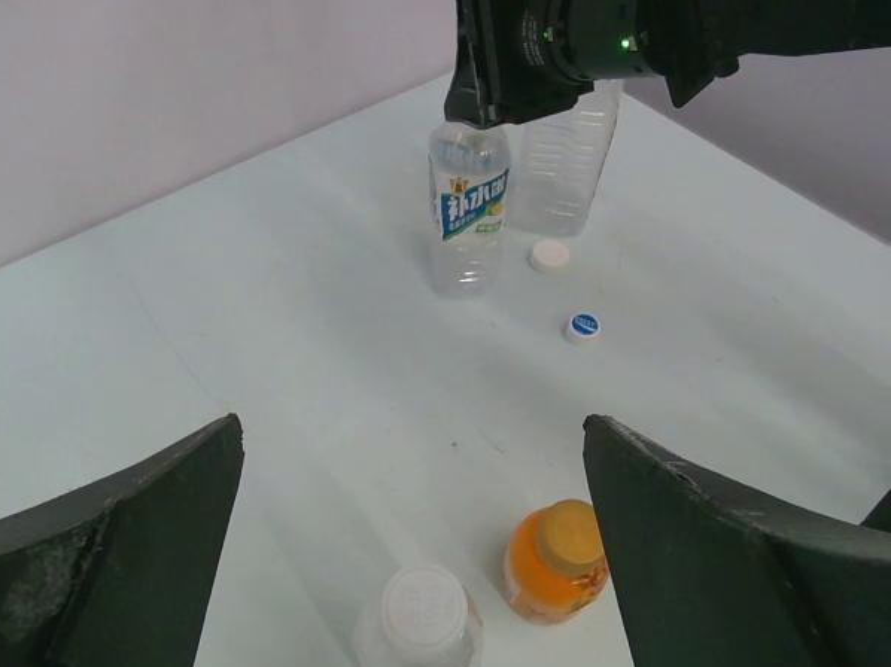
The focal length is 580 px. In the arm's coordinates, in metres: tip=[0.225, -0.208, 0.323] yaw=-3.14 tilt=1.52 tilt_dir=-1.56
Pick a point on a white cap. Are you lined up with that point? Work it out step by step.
White cap: at (425, 599)
Spot straight below the gripper: (418, 585)
Error right in the image ≈ 0.003 m
Error up in the image ≈ -0.006 m
Image right, in the arm's axes = (cos(yaw), sin(yaw)) = (cos(-3.14), sin(-3.14)) = (-1.000, -0.002)
Image up, in the arm's axes = (-sin(yaw), cos(yaw)) = (0.002, -1.000)
Move = error right * image right + error up * image up = 0.003 * (-1.000, -0.002) + (-0.006) * (0.002, -1.000) = (-0.003, 0.006) m
New position = tip + move = (0.225, -0.208) + (-0.003, 0.006) = (0.222, -0.202) m
Length of the move = sqrt((-0.003)^2 + 0.006^2) = 0.007 m
Lined up (within 0.02 m)? 0.007 < 0.02, so yes
